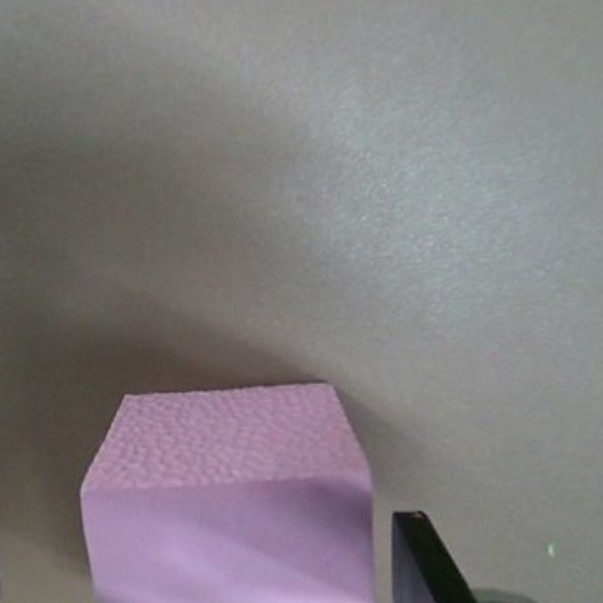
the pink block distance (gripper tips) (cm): 3.7
